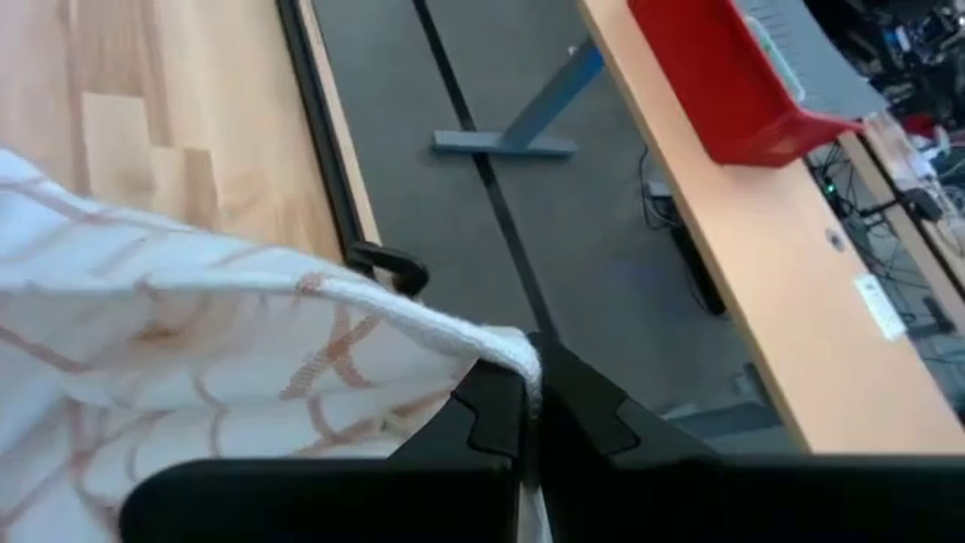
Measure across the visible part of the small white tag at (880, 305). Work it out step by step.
True size ≈ 18.9 cm
Opposite edges: (863, 276), (897, 335)
Size in the image = √((897 - 863)² + (335 - 276)²) = 68 px
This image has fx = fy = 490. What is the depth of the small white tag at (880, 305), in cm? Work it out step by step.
Distance from the camera = focal length · true size / size in the image = 490 · 18.9 / 68 = 136.2 cm
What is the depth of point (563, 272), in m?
2.018
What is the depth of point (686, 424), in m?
1.499
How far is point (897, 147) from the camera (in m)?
2.056
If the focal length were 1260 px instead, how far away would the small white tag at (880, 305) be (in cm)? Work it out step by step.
Distance from the camera = focal length · true size / size in the image = 1260 · 18.9 / 68 = 350.2 cm
